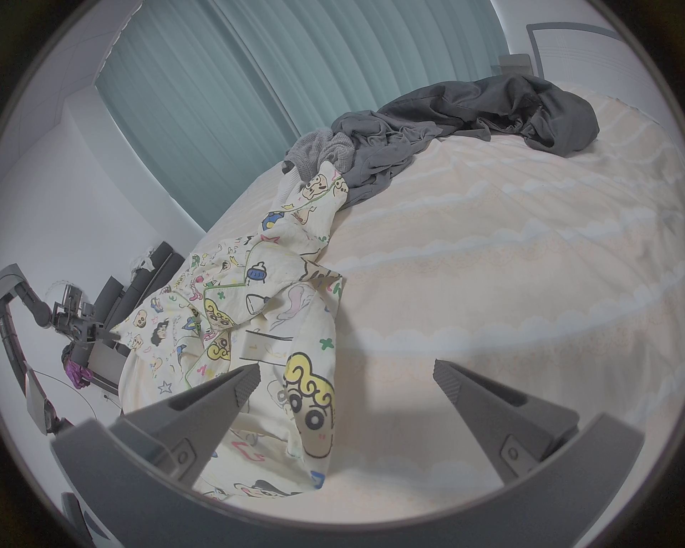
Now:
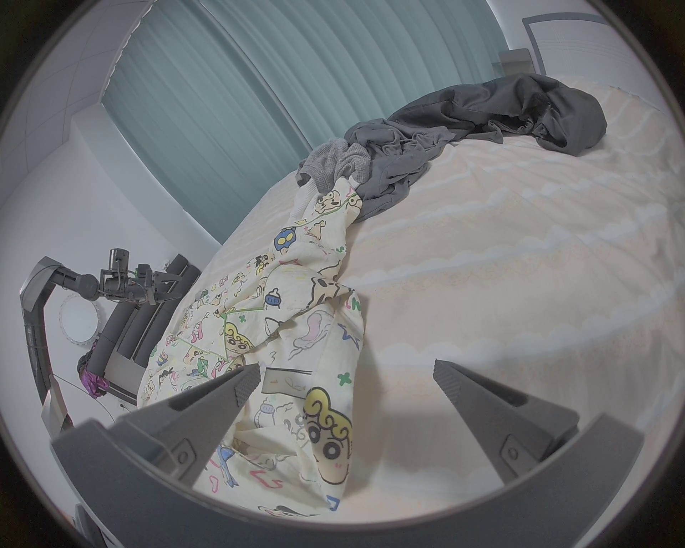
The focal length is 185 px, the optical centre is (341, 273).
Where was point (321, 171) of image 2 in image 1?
[305, 159]
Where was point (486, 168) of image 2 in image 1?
[469, 163]
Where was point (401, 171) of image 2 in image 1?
[384, 162]
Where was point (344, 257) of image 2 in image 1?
[325, 246]
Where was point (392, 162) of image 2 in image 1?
[375, 153]
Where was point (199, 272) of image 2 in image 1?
[183, 259]
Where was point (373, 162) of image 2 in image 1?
[356, 152]
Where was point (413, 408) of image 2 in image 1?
[375, 393]
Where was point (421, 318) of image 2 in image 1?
[389, 304]
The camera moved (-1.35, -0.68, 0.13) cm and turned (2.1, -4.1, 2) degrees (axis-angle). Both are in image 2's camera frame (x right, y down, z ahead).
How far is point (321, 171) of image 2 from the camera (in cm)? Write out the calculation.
In image 1: (305, 159)
Lens distortion: too large to triangulate
Depth: about 28.2 cm
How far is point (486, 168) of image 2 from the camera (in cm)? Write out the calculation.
In image 1: (469, 163)
Lens distortion: too large to triangulate
Depth: about 19.1 cm
